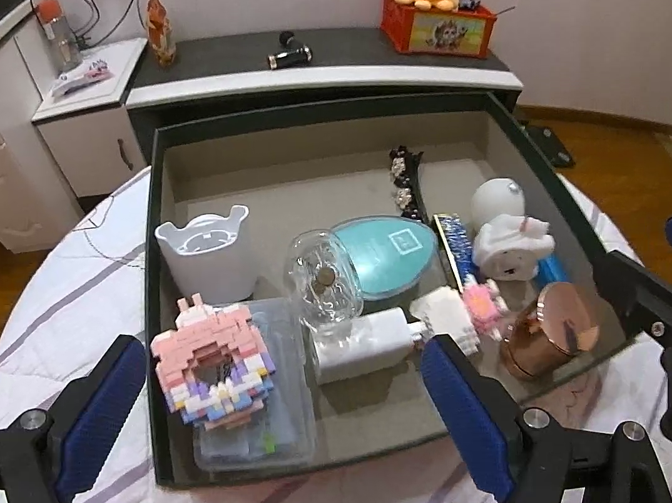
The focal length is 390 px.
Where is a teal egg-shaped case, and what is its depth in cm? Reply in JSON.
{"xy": [383, 253], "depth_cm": 22.0}
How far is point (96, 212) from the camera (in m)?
0.30
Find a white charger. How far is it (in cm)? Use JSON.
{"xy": [364, 347], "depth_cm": 18.1}
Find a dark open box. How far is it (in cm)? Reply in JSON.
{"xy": [157, 215], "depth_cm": 23.3}
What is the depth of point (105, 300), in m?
0.25
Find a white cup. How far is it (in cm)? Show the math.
Pixel: (209, 253)
Opposite edges: (169, 270), (253, 249)
Size in the image = √((253 − 169)² + (270 − 249)²) = 87 px
Actual size ≈ 4.9 cm
Depth = focal length × actual size / size in the image = 390 × 4.9 / 87 = 22.0 cm
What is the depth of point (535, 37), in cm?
117.5
